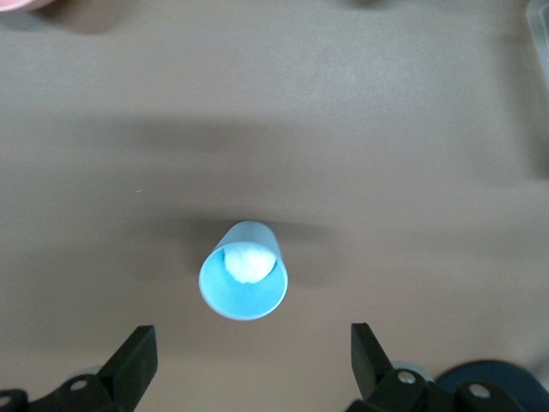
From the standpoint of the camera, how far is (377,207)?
1.147 ft

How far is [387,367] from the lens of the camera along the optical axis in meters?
0.114

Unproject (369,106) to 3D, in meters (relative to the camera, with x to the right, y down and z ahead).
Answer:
(0.089, -0.097, 0.318)

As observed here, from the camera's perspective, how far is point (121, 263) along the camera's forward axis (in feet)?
1.229

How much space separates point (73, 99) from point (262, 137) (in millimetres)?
187

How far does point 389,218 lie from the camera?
0.354 meters

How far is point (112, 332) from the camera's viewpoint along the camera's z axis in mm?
404

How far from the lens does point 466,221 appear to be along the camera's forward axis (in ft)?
1.158

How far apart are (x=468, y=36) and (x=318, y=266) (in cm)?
26.6

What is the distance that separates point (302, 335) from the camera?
40.2cm

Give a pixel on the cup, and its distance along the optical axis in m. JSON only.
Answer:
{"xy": [244, 272], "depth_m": 0.346}

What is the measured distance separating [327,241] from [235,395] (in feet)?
0.806

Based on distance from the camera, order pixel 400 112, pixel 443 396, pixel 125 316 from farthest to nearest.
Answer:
1. pixel 125 316
2. pixel 400 112
3. pixel 443 396

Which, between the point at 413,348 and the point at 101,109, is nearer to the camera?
the point at 101,109

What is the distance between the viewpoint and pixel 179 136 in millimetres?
330

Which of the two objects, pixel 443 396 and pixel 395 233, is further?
pixel 395 233

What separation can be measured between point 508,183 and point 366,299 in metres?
0.194

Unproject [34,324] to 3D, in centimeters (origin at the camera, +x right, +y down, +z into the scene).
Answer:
(-29.6, 14.4, 40.2)
